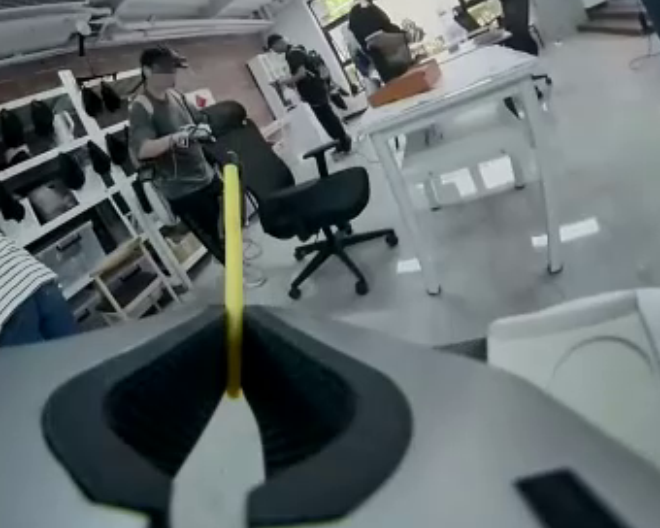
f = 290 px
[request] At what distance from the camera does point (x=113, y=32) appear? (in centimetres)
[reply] 169 centimetres
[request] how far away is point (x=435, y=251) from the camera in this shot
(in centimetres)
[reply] 157 centimetres
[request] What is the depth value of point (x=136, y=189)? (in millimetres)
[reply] 1771 millimetres
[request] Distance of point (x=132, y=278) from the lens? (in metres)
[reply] 1.68 metres
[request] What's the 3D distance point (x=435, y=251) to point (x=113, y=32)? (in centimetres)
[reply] 337 centimetres
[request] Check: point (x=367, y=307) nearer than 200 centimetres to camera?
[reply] Yes
